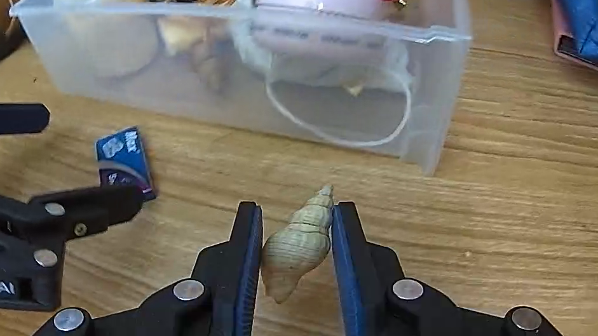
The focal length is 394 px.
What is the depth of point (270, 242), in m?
0.12
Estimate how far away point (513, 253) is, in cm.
14.4
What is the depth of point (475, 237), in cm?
15.3
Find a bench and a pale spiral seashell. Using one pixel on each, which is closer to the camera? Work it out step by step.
Bench: at (553, 237), depth ~ 14.5 cm
Pale spiral seashell: at (297, 248), depth ~ 11.1 cm
Compare the depths: 11.1 < 14.5
Answer: pale spiral seashell
